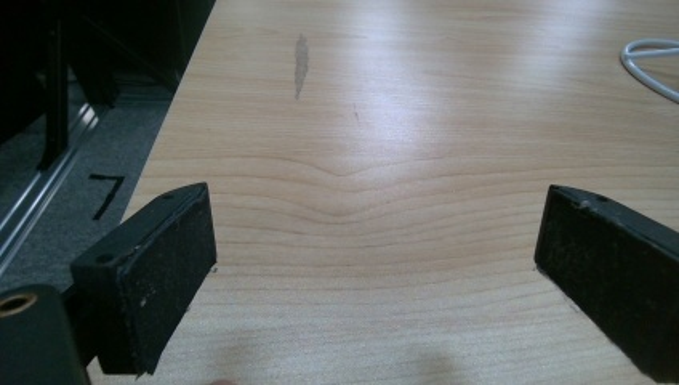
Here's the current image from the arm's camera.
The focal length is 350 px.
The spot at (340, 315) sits 12.2 cm from the camera.
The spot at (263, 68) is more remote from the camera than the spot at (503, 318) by 10.5 cm.
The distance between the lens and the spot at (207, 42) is 24.8 cm.
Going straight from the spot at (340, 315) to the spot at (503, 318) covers 6.0 cm.
